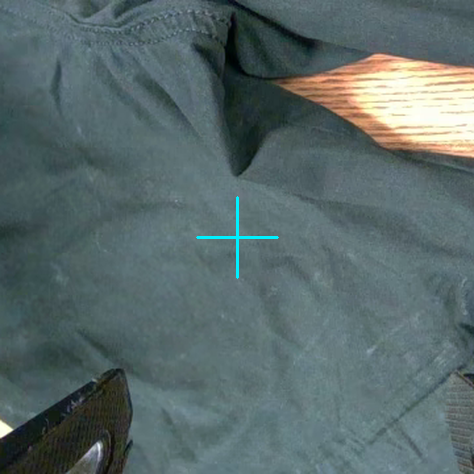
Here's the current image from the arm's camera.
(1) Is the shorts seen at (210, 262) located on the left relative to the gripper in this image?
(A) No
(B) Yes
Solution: B
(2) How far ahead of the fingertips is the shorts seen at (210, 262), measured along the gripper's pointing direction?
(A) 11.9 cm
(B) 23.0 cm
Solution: A
